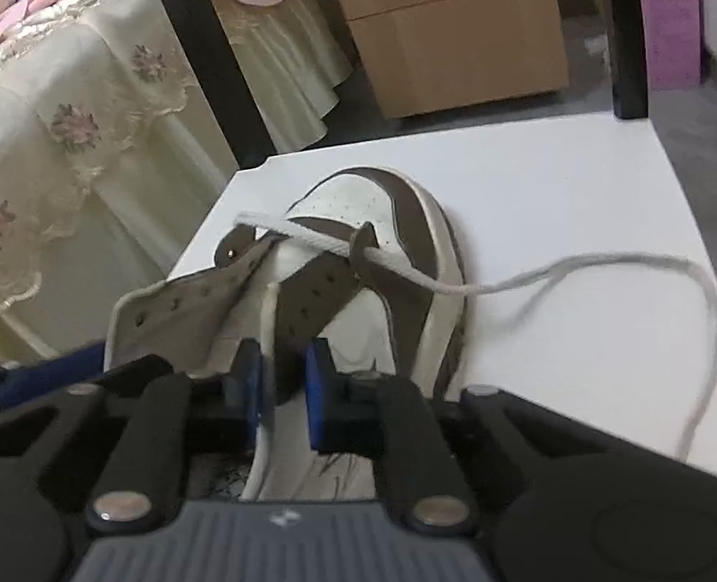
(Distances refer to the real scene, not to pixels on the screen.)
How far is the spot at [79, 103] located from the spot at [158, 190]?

Straight line: 13.5 centimetres.

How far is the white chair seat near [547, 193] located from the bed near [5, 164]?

Straight line: 43.0 centimetres.

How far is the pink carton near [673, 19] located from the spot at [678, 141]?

Straight line: 23.9 centimetres.

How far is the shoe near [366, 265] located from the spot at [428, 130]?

Straight line: 92.4 centimetres.

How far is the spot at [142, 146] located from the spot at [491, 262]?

Straight line: 42.7 centimetres.

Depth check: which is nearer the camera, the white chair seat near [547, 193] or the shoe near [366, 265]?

The shoe is nearer the lens.

